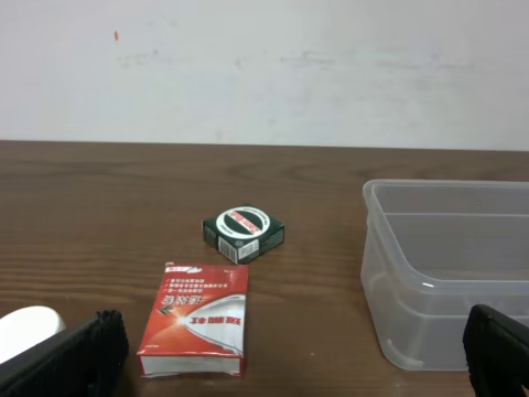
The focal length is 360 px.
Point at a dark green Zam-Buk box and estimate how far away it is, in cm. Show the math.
Position in the image: (244, 232)
Endpoints: (215, 246), (275, 218)
Apparent span = √((275 - 215)² + (246 - 218)²) = 66 px
Actual span ≈ 6.8 cm
Depth = focal length · actual span / apparent span = 360 · 6.8 / 66 = 37.1 cm
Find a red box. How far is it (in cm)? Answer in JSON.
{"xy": [194, 331], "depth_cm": 25.4}
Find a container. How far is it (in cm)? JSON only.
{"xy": [518, 247], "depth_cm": 34.7}
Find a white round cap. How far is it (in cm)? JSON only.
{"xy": [33, 323], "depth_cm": 16.5}
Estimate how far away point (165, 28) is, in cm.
52.1
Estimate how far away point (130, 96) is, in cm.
56.6
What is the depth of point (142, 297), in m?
0.318
